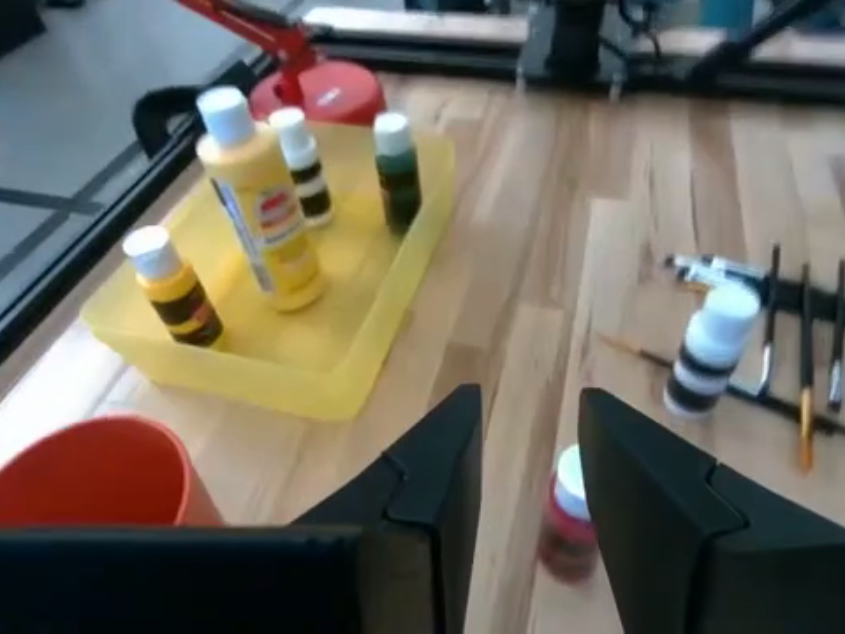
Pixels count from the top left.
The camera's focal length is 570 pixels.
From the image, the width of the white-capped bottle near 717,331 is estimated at 3.1 cm.
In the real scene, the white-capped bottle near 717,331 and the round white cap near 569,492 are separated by 13.2 cm, point to point.
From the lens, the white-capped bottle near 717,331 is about 30.9 cm away.
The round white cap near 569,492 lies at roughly 24.1 cm from the camera.
